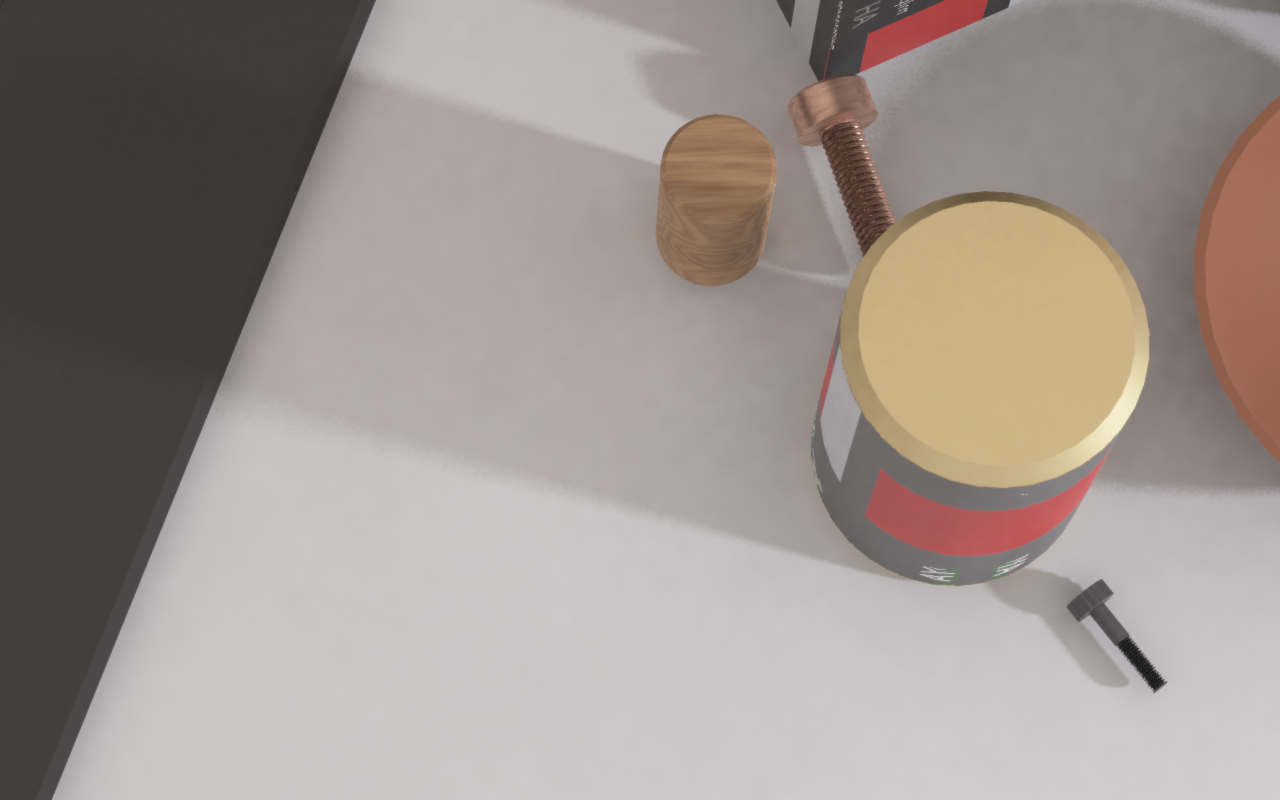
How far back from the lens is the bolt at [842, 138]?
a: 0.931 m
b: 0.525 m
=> a
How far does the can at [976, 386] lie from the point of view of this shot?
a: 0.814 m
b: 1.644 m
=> a
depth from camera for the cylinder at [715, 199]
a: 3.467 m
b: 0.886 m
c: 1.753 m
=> b
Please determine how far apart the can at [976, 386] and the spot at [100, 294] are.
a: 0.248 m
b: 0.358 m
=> a
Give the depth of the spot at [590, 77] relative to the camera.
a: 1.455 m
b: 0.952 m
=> b
